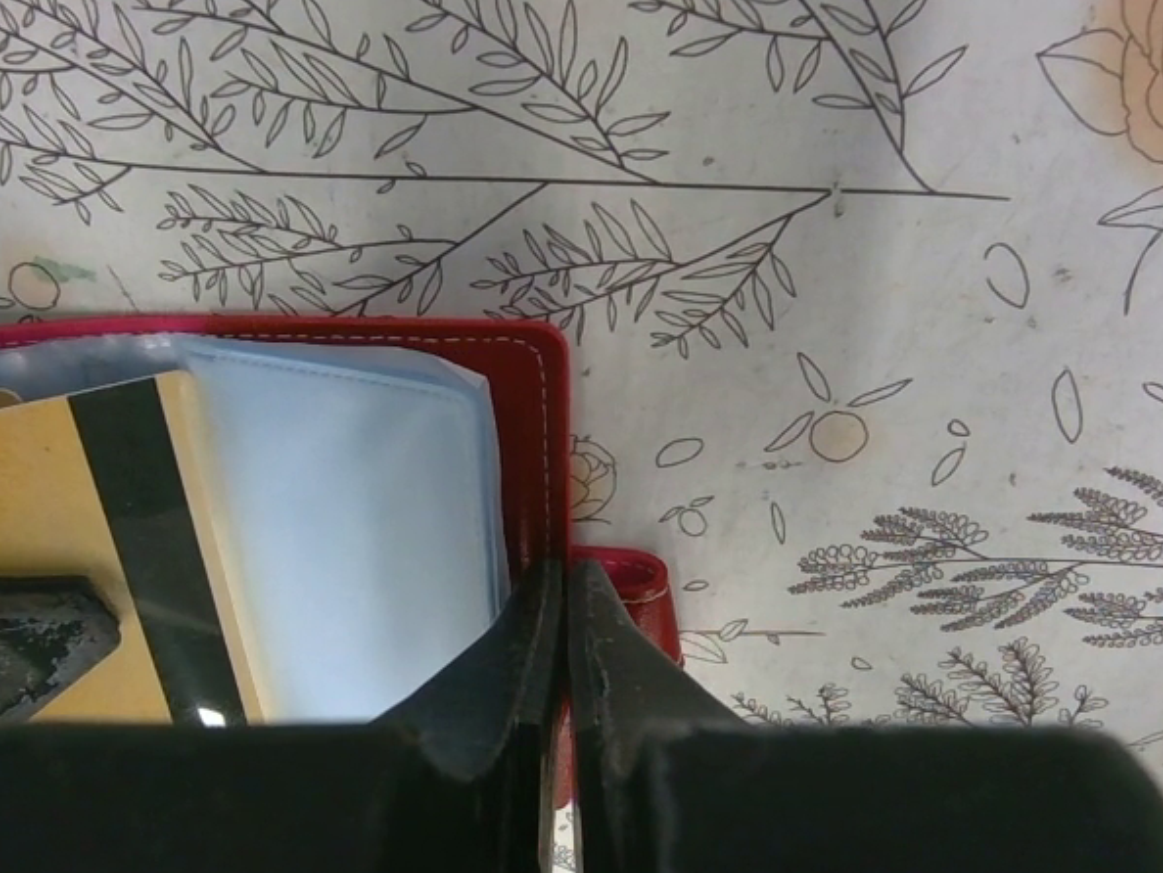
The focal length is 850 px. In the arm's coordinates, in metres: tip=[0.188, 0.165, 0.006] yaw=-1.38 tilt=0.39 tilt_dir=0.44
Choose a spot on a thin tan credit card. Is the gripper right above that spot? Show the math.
Thin tan credit card: at (34, 488)
Spot straight below the gripper: (568, 562)
Error right in the image ≈ -0.082 m
Error up in the image ≈ 0.022 m
Image right, in the arm's axes = (cos(yaw), sin(yaw)) = (cos(-1.38), sin(-1.38)) = (0.190, -0.982)
Image up, in the arm's axes = (-sin(yaw), cos(yaw)) = (0.982, 0.190)
Move = error right × image right + error up × image up = -0.082 × (0.190, -0.982) + 0.022 × (0.982, 0.190) = (0.006, 0.085) m
Target = tip + move = (0.188, 0.165) + (0.006, 0.085) = (0.194, 0.250) m
Length of the move = √(0.006² + 0.085²) = 0.085 m
Lined up (within 0.02 m)? 0.085 ≥ 0.02, so no
